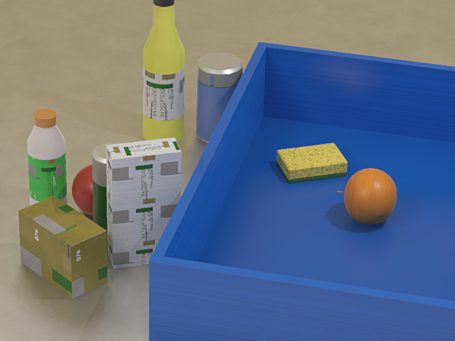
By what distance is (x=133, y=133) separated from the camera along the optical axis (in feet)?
7.78

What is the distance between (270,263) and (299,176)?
209mm

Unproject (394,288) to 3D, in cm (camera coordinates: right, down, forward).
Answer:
(21.2, 15.0, 203.8)

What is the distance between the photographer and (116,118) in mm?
2409

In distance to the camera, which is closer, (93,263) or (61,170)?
(93,263)

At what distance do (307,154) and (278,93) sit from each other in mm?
154

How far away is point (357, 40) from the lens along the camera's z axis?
8.714ft

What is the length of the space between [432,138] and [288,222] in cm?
32.2

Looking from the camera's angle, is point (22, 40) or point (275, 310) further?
point (22, 40)

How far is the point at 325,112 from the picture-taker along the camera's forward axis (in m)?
2.39

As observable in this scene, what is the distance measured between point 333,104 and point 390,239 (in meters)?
0.31

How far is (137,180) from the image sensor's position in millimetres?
2006

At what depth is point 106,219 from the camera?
208.3cm

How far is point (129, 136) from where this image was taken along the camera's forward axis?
236.4 centimetres

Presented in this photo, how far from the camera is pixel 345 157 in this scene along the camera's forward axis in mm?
2320

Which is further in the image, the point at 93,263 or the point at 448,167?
the point at 448,167

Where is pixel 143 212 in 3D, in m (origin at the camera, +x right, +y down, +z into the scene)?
(-0.106, 0.054, 2.033)
